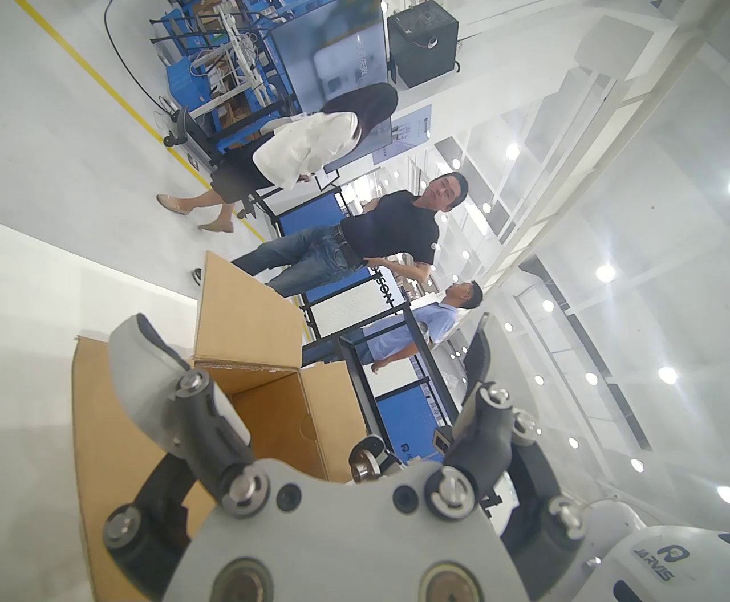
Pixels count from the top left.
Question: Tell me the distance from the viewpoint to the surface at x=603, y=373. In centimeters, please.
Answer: Depth: 481.9 centimeters.

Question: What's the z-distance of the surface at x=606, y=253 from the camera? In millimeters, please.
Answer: Somewhere near 4279 millimeters.

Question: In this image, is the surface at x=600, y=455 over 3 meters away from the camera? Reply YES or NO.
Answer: YES

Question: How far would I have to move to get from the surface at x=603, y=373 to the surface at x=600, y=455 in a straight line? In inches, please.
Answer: Approximately 67.4 inches.

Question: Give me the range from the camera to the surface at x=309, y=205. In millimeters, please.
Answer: 3753 millimeters from the camera.

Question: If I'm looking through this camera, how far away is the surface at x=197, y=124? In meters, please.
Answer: Its depth is about 2.110 meters.

